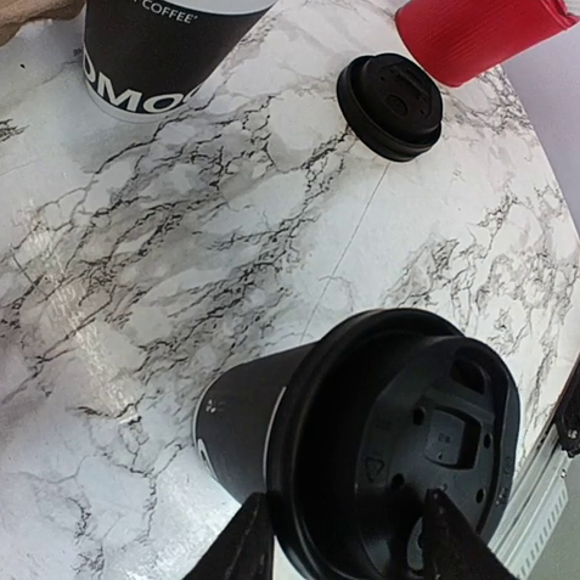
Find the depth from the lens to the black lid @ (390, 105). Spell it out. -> two hundred sixty-four millimetres
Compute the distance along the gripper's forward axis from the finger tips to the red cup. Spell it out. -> three hundred eighteen millimetres
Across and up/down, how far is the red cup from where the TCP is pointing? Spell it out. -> one hundred three millimetres right, one hundred sixty-nine millimetres up
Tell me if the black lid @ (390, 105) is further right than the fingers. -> yes
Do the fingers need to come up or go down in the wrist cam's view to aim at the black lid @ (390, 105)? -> up
